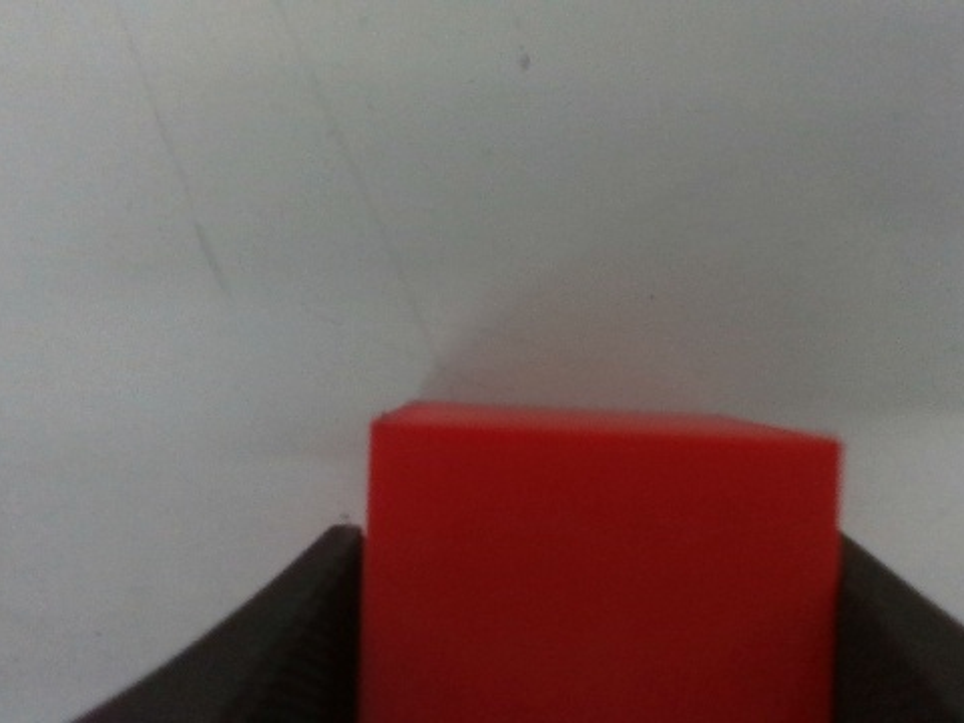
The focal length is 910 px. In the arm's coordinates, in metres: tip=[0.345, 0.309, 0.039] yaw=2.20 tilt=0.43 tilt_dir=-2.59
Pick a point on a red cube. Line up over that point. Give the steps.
Red cube: pixel (601, 563)
Going straight down, the gripper lands at: (577, 601)
Error right in the picture ≈ 0.000 m
Error up in the picture ≈ 0.007 m
Picture right, in the arm's axes = (cos(yaw), sin(yaw)) = (cos(2.20), sin(2.20)) = (-0.589, 0.808)
Picture up, in the arm's axes = (-sin(yaw), cos(yaw)) = (-0.808, -0.589)
Move = error right · picture right + error up · picture up = 0.000 · (-0.589, 0.808) + 0.007 · (-0.808, -0.589) = (-0.006, -0.004) m
Goal = tip + move = (0.345, 0.309) + (-0.006, -0.004) = (0.339, 0.305) m
Length of the move = √((-0.006)² + (-0.004)²) = 0.007 m
Lined up before moving (within 0.02 m)? 0.007 < 0.02, so yes
